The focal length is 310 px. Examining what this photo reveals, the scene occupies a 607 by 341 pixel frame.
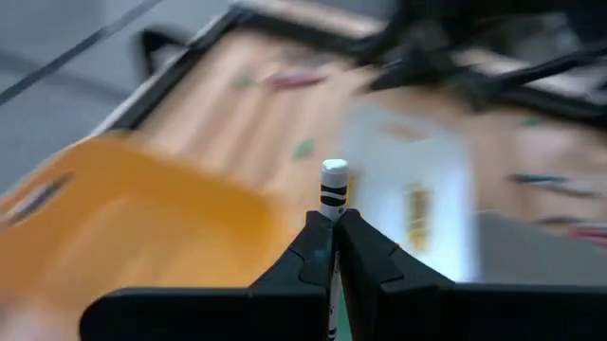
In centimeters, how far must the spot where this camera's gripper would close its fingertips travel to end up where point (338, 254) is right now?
2.0

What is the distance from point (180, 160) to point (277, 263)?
0.232m

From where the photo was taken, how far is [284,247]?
236mm

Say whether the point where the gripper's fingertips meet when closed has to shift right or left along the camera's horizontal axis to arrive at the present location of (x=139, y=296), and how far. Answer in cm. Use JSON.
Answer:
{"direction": "left", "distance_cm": 2.9}

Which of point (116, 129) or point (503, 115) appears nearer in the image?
point (116, 129)

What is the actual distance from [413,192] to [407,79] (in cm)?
14.7

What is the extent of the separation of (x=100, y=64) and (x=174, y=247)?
6.357 ft

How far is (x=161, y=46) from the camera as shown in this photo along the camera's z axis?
470 millimetres

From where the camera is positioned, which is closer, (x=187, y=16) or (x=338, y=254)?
(x=338, y=254)

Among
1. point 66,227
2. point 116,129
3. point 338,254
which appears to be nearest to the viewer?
point 338,254

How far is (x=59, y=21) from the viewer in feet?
6.490

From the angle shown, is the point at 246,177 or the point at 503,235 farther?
the point at 246,177

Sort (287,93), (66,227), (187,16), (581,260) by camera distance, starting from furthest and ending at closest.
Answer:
(187,16), (287,93), (581,260), (66,227)

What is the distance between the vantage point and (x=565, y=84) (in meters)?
0.620

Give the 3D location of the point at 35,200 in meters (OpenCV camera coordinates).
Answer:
(-0.214, 0.022, 0.241)

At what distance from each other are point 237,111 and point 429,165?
270 millimetres

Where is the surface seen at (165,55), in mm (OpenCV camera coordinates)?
(-217, -182, 472)

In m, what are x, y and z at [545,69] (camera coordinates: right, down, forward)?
(0.407, -0.176, 0.515)

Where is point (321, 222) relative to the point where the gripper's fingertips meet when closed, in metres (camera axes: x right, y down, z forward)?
(-0.005, -0.004, -0.016)

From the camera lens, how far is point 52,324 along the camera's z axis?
0.243 metres

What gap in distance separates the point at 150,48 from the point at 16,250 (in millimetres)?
347

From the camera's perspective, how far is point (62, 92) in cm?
157.1

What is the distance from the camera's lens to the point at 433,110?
0.520m

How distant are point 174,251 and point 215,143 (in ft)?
0.495

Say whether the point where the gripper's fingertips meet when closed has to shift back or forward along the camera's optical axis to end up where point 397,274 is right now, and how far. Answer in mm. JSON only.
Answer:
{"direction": "back", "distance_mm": 47}

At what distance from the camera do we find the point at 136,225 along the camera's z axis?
0.992ft

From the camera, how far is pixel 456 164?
33.8cm
